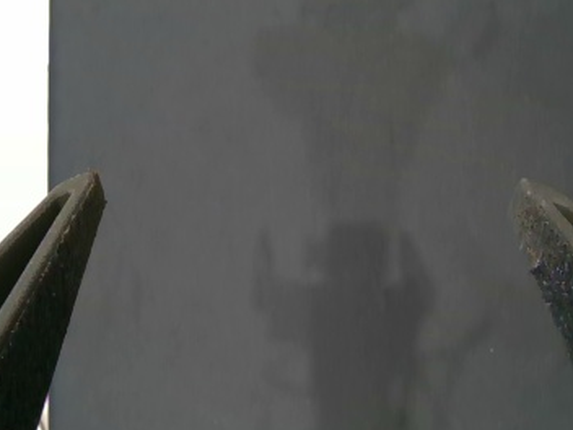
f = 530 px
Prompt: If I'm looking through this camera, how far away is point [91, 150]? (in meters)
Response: 0.43 m from the camera.

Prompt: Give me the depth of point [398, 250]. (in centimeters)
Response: That's 41 cm.

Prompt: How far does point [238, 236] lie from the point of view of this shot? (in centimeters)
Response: Depth: 42 cm.

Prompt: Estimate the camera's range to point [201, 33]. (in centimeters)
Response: I'd estimate 42 cm.

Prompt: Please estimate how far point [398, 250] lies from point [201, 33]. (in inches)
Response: Approximately 9 in.

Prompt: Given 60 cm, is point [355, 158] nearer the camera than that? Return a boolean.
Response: true

